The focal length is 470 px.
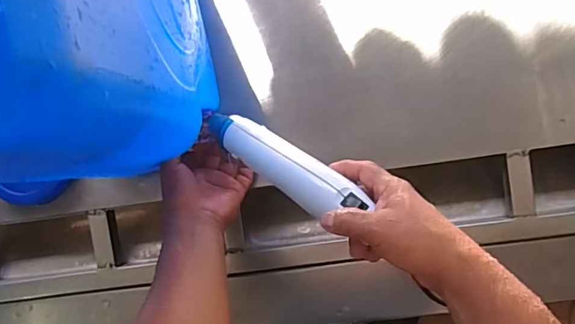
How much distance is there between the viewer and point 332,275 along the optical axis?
598 millimetres

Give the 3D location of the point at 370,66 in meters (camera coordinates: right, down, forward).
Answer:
(0.101, -0.115, 0.582)

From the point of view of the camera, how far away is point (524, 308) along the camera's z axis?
320 mm

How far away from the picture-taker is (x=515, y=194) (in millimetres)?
566

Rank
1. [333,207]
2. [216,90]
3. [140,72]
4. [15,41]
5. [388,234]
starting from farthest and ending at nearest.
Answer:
[216,90] → [333,207] → [388,234] → [140,72] → [15,41]

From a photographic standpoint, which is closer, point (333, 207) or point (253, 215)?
point (333, 207)

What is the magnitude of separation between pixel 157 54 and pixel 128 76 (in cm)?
6.1

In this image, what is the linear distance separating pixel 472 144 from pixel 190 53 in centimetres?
35.0

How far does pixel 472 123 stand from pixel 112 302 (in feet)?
1.680

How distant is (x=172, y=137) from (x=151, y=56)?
9.8cm

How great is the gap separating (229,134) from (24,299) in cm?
40.2

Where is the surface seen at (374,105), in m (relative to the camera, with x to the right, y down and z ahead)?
(0.106, -0.069, 0.584)

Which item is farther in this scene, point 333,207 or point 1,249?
point 1,249

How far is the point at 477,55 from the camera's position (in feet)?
1.864

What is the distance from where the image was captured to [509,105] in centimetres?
56.9

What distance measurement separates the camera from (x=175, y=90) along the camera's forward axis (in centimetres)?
39.2

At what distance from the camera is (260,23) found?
0.608 meters

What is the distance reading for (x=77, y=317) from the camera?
618 millimetres

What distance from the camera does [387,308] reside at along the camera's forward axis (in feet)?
1.877

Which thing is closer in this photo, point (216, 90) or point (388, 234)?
point (388, 234)

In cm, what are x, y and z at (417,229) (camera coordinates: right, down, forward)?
(10.0, 5.2, 36.4)

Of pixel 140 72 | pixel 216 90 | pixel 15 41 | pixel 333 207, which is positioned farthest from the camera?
pixel 216 90

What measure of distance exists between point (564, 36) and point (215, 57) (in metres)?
0.405
